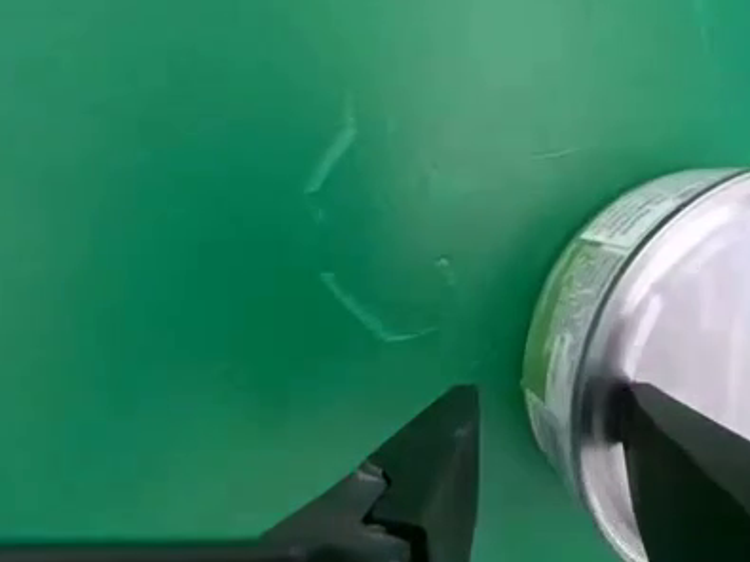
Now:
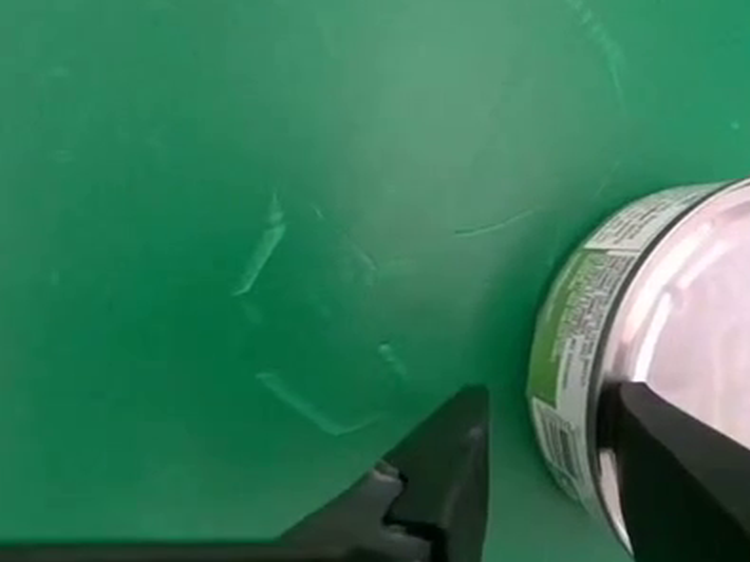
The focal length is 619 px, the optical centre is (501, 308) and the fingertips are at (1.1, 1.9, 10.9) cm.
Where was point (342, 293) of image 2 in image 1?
[406, 203]
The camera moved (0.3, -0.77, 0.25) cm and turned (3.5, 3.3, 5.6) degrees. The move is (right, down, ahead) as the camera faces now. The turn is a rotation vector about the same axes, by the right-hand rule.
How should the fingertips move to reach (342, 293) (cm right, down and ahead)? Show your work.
Same point in image 1: (406, 203)
Lens distortion: small
Corrected for the turn = (406, 203) rotated by (-3.5, -3.3, -5.6) degrees = (362, 252)
Disparity in y = 252 − 293 = -41 px
Pixels from centre = 252 − 308 = -56 px
Depth = (focal length × move down − pixels from centre × move ahead) / disparity = (619 × (-0.77) − (-56) × 0.25) / (-41) = (-476.63 − (-14)) / (-41) = -462.63 / (-41) = 11.3 cm
Right of the camera = (x − centre x) × depth / focal length = (342 − 501) × 11.3 / 619 = -2.9 cm
Down from the camera = (y − centre y) × depth / focal length = (293 − 308) × 11.3 / 619 = -0.3 cm
Offset = (right, down, depth) − fingertips = (-2.9, -0.3, 11.3) − (1.1, 1.9, 10.9) = (-4.0, -2.2, 0.4) cm
If I closed now, would that point be between the fingertips? no
